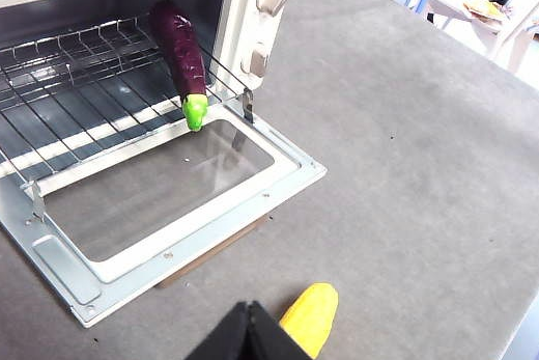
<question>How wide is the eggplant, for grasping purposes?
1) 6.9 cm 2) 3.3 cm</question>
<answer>2)</answer>
